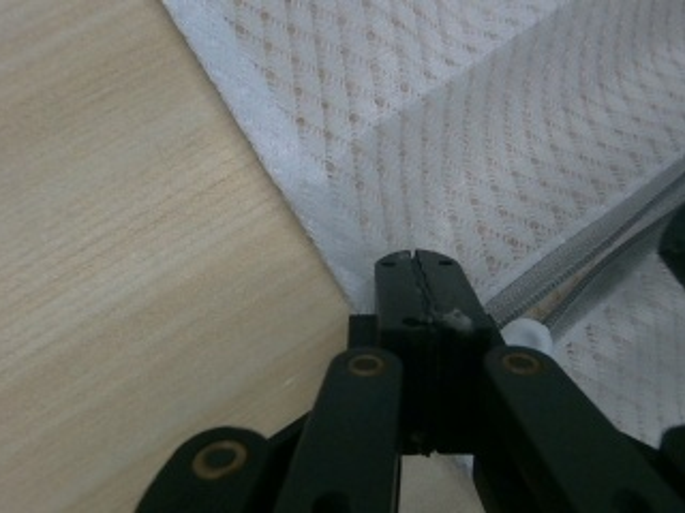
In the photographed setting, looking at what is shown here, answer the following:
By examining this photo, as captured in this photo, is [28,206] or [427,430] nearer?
[427,430]

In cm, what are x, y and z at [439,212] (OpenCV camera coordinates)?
(2.6, -1.2, 12.2)

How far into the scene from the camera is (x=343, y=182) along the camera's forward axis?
0.119 m

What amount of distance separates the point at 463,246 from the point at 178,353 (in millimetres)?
76

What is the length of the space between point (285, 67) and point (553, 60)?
77 millimetres

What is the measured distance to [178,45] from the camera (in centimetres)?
11.7

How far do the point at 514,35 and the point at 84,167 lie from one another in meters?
0.118

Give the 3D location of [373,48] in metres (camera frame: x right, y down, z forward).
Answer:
(0.008, -0.055, 0.122)

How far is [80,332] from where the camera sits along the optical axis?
0.109m

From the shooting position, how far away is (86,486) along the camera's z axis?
106 mm

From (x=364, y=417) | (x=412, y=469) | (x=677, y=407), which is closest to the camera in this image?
(x=364, y=417)

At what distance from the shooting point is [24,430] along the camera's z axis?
106mm

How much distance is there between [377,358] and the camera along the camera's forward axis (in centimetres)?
6.7

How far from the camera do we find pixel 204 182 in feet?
0.379

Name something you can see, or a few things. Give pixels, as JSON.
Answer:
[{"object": "mesh bag", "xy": [521, 129]}]

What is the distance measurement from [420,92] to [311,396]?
0.084 meters

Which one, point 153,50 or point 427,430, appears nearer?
point 427,430

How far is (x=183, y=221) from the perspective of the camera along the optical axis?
11.4cm
